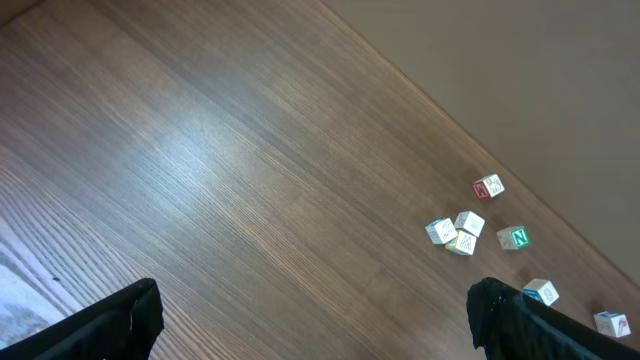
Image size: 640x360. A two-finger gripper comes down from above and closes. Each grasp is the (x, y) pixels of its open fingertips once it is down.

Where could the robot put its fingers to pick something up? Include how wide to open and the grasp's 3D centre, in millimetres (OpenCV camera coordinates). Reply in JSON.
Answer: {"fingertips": [[447, 214], [456, 262]], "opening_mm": 75, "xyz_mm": [207, 91, 514]}

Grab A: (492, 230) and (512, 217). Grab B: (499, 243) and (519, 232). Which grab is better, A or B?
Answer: B

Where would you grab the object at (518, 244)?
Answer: [[499, 222], [518, 254]]

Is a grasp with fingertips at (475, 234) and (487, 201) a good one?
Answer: No

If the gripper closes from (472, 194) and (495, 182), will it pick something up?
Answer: Yes

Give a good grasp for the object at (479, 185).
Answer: [[475, 202], [487, 172]]

